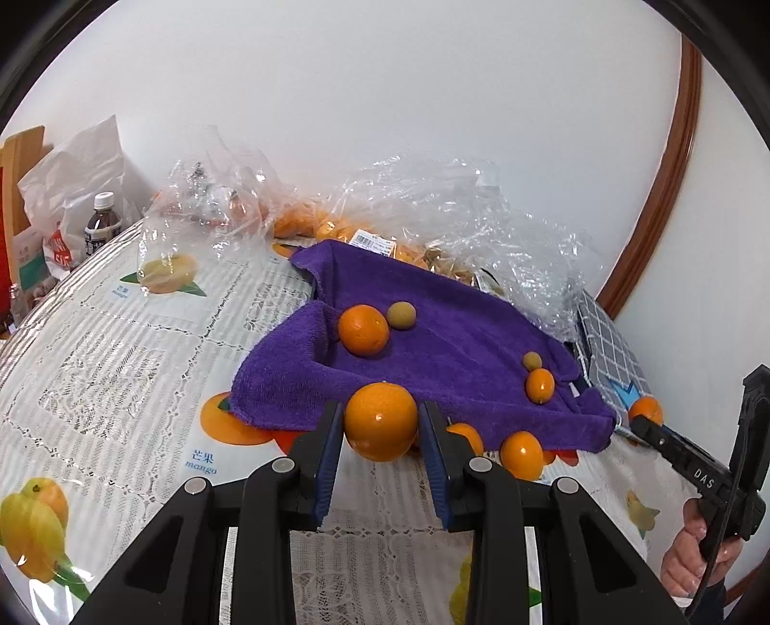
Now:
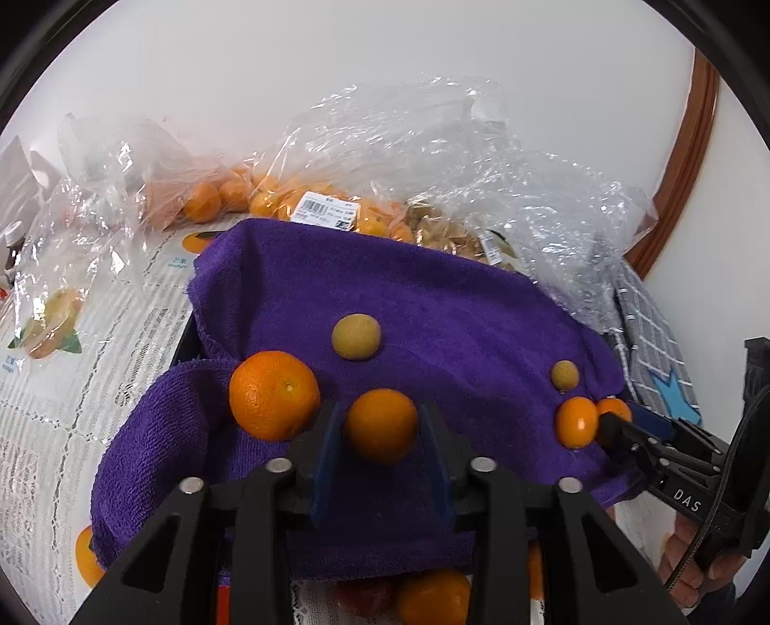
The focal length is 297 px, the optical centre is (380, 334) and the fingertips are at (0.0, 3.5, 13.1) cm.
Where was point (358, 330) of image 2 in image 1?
[404, 310]
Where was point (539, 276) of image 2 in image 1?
[516, 300]
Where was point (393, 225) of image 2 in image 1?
[416, 260]
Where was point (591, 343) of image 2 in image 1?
[554, 348]
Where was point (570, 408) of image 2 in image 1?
[535, 375]
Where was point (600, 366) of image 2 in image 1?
[560, 363]
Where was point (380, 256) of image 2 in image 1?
[410, 277]
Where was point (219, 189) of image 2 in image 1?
[295, 215]
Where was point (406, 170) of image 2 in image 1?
[426, 222]
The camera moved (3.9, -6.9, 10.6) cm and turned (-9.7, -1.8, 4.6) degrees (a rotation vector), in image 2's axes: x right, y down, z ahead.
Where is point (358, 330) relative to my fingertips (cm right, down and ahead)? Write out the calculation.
Same point in image 1: (404, 310)
Lens distortion: small
With the camera's turn undone = (404, 310) rotated by (9.7, 1.8, -4.6) degrees = (410, 256)
Disparity in y = 256 - 330 = -74 px
Pixels from centre = 256 - 334 = -78 px
Depth = (focal length * move down - pixels from centre * move ahead) / disparity = (297 * (-6.9) - (-78) * 10.6) / (-74) = (-2049.3 - (-826.8)) / (-74) = -1222.5 / (-74) = 16.5 cm
Right of the camera = (x - centre x) * depth / focal length = (358 - 380) * 16.5 / 297 = -1.2 cm
Down from the camera = (y - centre y) * depth / focal length = (330 - 334) * 16.5 / 297 = -0.2 cm
Offset = (right, down, depth) - fingertips = (-1.2, -0.2, 16.5) - (0.0, 3.5, 13.1) = (-1.2, -3.7, 3.4) cm
Between the fingers? no
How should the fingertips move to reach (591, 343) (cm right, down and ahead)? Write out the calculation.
Same point in image 1: (554, 348)
Lens distortion: significant, but it mostly cancels in the depth
With the camera's turn undone = (554, 348) rotated by (9.7, 1.8, -4.6) degrees = (567, 282)
Disparity in y = 282 - 343 = -61 px
Pixels from centre = 282 - 334 = -52 px
Depth = (focal length * move down - pixels from centre * move ahead) / disparity = (297 * (-6.9) - (-52) * 10.6) / (-61) = (-2049.3 - (-551.2)) / (-61) = -1498.1 / (-61) = 24.6 cm
Right of the camera ≈ 21.4 cm
Down from the camera ≈ 1.0 cm
Offset = (right, down, depth) - fingertips = (21.4, 1.0, 24.6) - (0.0, 3.5, 13.1) = (21.4, -2.5, 11.5) cm
Between the fingers? no
